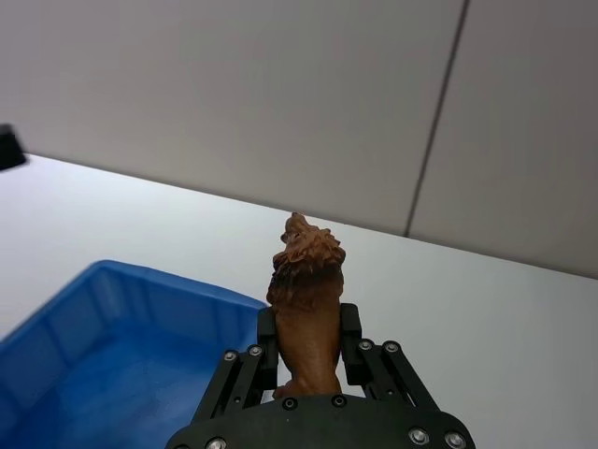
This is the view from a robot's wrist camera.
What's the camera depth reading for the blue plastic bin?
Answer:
about 34.3 centimeters
